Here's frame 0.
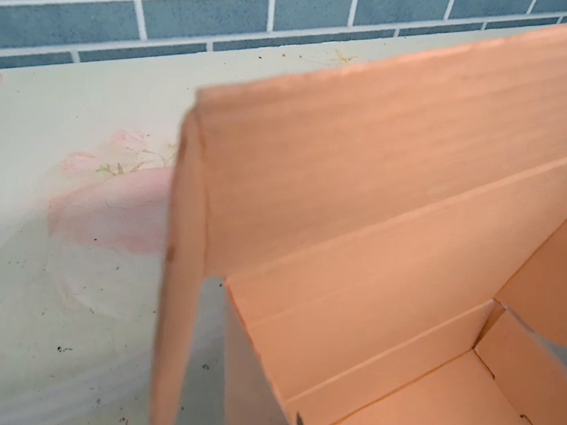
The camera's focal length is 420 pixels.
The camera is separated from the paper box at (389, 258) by 11.8 cm.
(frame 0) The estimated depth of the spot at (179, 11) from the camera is 40.1 cm.
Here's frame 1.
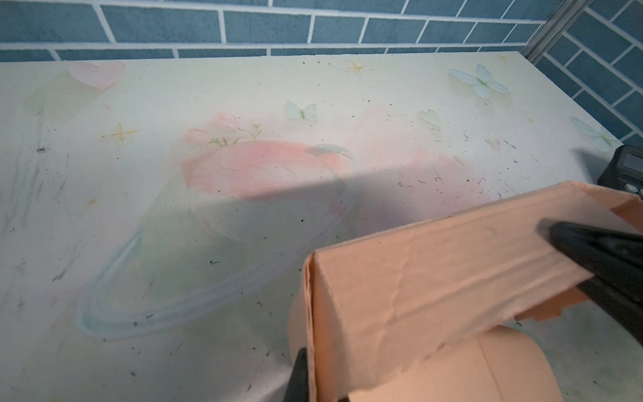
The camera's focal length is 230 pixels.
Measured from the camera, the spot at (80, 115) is 23.6 cm away.
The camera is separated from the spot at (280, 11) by 33.6 cm.
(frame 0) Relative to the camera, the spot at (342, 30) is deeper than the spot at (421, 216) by 36.1 cm.
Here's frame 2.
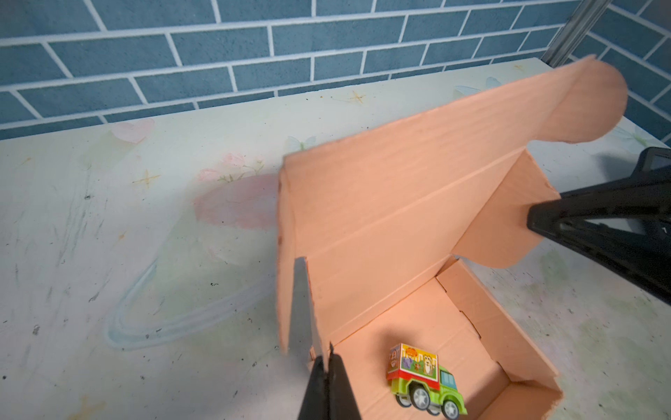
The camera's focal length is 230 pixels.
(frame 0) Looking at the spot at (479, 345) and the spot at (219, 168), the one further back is the spot at (479, 345).
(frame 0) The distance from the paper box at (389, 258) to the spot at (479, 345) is 13.9 cm.
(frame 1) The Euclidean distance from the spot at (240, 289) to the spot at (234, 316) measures 2.0 cm.
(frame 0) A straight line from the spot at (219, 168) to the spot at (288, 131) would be 1.2 cm long.
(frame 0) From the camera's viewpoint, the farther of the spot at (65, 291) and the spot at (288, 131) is the spot at (65, 291).
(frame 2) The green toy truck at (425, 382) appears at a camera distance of 16.9 cm.
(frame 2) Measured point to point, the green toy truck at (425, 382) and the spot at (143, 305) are 24.7 cm apart.
